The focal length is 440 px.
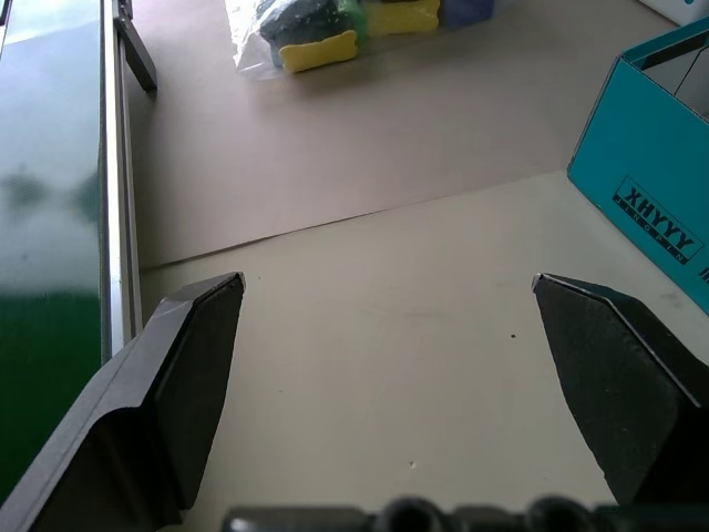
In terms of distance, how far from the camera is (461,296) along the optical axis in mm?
251

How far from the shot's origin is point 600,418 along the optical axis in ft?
0.26

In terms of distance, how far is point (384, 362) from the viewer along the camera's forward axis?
0.23 metres

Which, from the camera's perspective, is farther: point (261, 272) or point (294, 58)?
point (294, 58)

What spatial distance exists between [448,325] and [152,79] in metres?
0.36

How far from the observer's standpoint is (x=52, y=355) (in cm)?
19.0

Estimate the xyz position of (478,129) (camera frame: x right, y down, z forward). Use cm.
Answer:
(9.6, -10.7, 33.5)

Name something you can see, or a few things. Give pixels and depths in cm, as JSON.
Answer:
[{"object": "box", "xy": [653, 210], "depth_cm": 24.5}]

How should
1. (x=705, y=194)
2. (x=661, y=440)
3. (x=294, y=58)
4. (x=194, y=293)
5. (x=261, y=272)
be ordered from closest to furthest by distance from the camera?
(x=661, y=440)
(x=194, y=293)
(x=705, y=194)
(x=261, y=272)
(x=294, y=58)

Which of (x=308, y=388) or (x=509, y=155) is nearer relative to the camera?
(x=308, y=388)

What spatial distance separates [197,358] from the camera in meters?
0.07

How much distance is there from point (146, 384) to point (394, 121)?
1.072ft

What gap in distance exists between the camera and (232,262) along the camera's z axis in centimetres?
29.1

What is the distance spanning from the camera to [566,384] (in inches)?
3.58

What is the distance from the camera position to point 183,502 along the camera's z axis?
6.9 cm

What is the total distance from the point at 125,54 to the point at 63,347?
0.30 meters

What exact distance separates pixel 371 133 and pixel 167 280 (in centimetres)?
18.9

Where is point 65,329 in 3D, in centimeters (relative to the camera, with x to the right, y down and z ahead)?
(-13.1, 2.8, 19.7)
